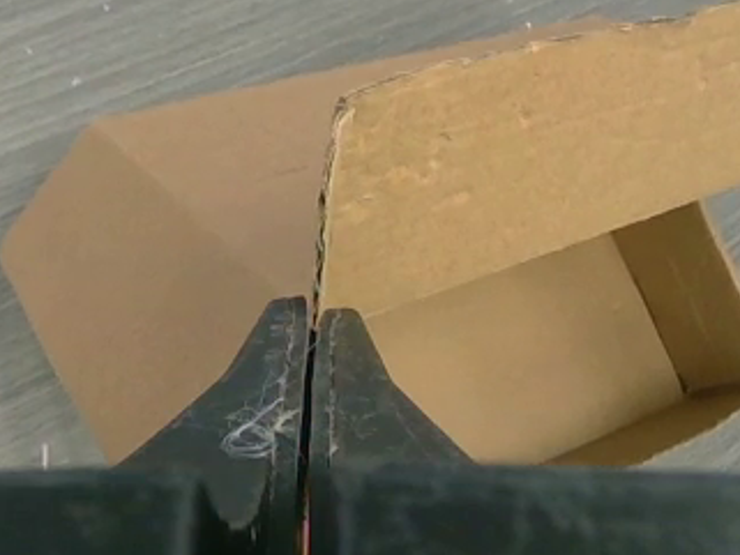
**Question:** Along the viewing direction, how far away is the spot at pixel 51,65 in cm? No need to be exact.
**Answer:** 39 centimetres

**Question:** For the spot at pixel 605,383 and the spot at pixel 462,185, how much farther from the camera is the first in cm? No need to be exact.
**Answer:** 27 centimetres

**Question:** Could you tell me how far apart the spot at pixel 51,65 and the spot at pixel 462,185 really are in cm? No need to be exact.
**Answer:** 28 centimetres

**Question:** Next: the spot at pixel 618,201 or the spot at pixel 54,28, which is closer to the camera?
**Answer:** the spot at pixel 618,201

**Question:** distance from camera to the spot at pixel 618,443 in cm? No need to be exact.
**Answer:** 43 centimetres

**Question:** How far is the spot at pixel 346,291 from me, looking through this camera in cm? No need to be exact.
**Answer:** 16 centimetres

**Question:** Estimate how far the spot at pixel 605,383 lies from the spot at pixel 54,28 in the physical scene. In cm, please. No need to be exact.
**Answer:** 31 centimetres

